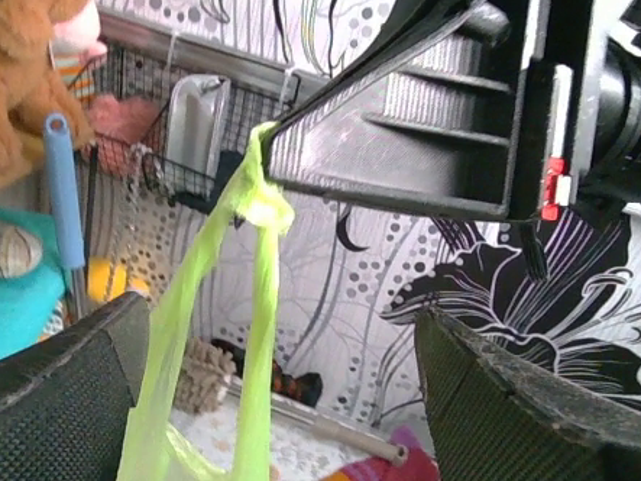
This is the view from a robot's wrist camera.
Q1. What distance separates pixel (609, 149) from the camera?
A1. 195 millimetres

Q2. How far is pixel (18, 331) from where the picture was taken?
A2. 490 millimetres

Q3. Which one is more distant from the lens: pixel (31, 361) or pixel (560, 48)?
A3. pixel (560, 48)

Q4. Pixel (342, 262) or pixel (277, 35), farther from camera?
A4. pixel (342, 262)

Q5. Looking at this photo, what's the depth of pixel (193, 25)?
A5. 722 millimetres

